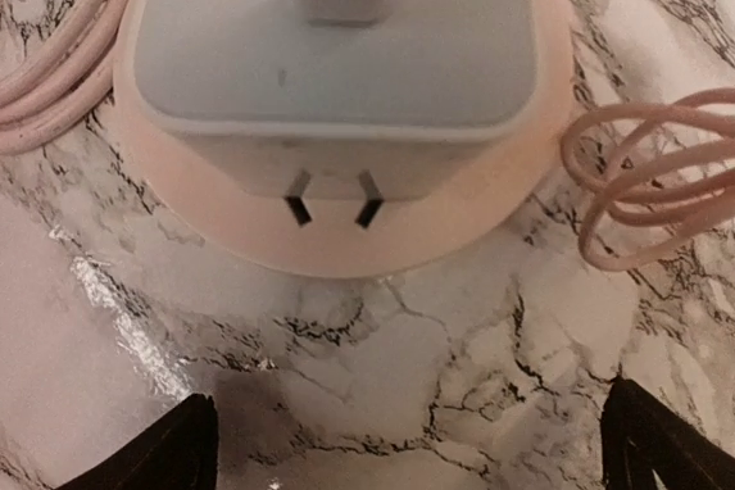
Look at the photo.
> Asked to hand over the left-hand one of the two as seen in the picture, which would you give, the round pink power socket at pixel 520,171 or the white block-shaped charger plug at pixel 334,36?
the white block-shaped charger plug
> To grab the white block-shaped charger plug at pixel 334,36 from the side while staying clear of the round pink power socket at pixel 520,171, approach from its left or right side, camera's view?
left
